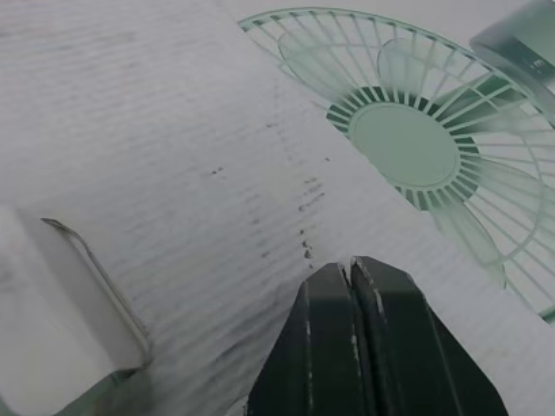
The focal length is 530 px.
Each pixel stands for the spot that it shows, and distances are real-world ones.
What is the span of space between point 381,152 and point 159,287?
0.069 meters

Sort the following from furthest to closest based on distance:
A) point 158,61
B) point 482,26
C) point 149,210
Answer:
point 482,26 > point 158,61 > point 149,210

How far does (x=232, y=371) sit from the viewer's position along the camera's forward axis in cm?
8.9

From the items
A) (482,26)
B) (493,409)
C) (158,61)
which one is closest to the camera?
(493,409)

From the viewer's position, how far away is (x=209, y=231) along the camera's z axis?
10.4 centimetres

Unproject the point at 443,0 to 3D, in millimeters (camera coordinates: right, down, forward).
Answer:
(59, -74, 189)

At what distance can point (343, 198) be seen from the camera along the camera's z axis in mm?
119

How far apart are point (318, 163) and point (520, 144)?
0.211 ft

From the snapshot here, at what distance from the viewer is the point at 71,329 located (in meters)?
0.074

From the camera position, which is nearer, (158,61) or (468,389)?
(468,389)

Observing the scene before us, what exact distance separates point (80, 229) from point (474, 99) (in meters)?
0.117

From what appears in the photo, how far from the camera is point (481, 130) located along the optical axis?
14.8 cm

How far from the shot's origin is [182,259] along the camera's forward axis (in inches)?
3.89

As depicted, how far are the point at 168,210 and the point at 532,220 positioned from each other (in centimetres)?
9.1

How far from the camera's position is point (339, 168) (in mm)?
123

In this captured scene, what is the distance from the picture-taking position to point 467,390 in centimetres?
6.4

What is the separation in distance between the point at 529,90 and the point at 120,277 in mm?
138

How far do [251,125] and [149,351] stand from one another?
2.29 inches

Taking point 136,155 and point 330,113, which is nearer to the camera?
point 136,155

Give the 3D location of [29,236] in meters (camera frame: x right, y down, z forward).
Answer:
(-0.037, 0.004, 0.081)

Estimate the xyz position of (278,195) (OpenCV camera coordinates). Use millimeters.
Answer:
(0, -3, 114)

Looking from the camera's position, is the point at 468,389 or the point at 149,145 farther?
the point at 149,145

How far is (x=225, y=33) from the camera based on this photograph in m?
0.140
